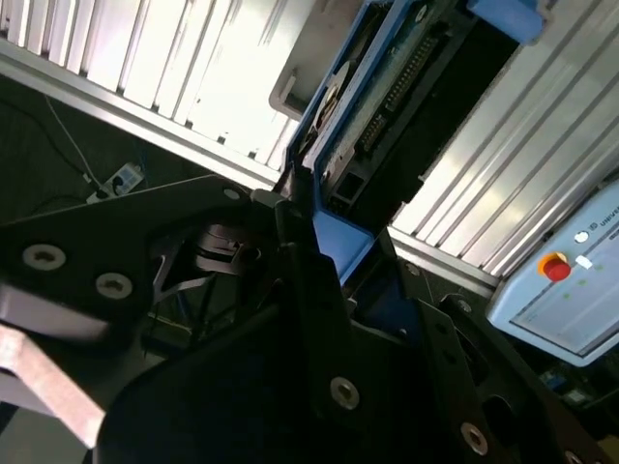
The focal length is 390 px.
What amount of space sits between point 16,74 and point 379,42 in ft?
1.475

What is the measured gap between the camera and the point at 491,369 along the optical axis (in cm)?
10.0

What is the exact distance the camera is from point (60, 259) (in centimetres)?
6.5

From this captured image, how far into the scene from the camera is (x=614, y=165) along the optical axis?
1.539ft

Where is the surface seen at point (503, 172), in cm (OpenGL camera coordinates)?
(24.4, 7.2, -47.5)

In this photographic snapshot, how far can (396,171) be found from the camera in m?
0.109

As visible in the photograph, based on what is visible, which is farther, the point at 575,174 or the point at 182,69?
the point at 575,174

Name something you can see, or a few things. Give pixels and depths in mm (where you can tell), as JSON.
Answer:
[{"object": "disk", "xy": [332, 98]}, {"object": "control pendant", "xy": [571, 291], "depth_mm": 533}]

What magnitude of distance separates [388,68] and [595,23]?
1.400 feet

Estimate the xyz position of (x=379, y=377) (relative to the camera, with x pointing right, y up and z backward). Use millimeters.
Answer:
(15, -31, -79)

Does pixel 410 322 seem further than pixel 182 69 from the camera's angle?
No

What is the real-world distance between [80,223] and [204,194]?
33 mm

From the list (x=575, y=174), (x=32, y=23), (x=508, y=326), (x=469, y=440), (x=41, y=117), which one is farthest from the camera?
(x=41, y=117)

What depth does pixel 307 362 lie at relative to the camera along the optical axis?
65 mm

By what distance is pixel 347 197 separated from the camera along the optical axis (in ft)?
0.379

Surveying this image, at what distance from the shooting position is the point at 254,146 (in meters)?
0.456

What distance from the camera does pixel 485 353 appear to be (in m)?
0.104

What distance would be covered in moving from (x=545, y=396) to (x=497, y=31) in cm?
8.7
